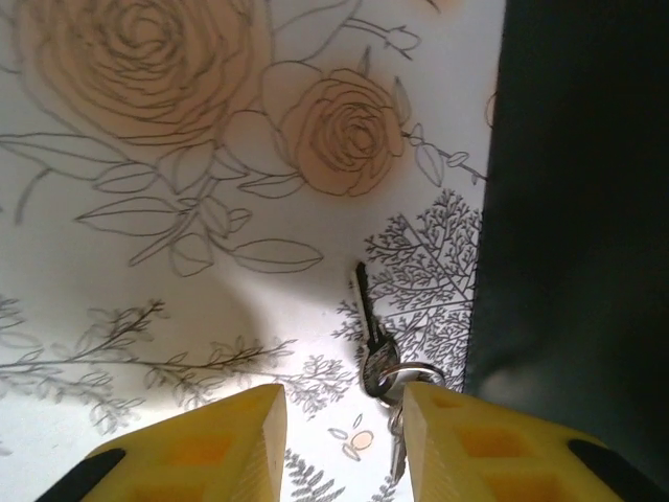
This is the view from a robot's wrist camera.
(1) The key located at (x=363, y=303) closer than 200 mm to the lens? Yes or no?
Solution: yes
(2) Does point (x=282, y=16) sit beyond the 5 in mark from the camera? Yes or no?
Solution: no
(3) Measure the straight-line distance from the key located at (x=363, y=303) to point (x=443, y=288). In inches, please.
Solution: 1.0 in
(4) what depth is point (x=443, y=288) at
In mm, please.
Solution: 114 mm
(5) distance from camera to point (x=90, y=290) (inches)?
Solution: 3.2 in
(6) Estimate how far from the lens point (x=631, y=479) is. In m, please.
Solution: 0.055 m
